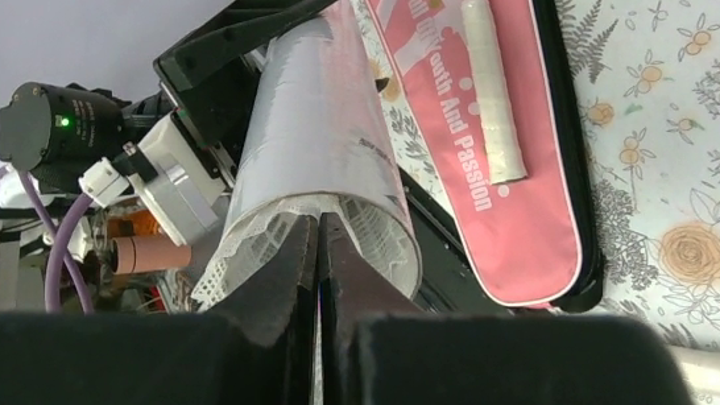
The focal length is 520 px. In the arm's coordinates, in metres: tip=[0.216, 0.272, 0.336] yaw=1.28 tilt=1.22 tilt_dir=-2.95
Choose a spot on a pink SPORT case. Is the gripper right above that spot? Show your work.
Pink SPORT case: at (526, 232)
Going straight down, the gripper lands at: (381, 224)
Offset right in the picture ≈ -0.114 m (measured parallel to the ground, though from here the point appears right of the landing spot)
Offset up in the picture ≈ -0.011 m
Picture right, in the arm's axes = (cos(yaw), sin(yaw)) = (cos(1.28), sin(1.28)) = (0.287, 0.958)
Picture up, in the arm's axes = (-sin(yaw), cos(yaw)) = (-0.958, 0.287)
Move = offset right * picture right + offset up * picture up = -0.114 * (0.287, 0.958) + (-0.011) * (-0.958, 0.287) = (-0.022, -0.112) m
Goal = tip + move = (0.216, 0.272) + (-0.022, -0.112) = (0.194, 0.160) m
Distance to move = sqrt((-0.022)^2 + (-0.112)^2) = 0.114 m
Lined up (within 0.02 m)? 0.114 >= 0.02, so no
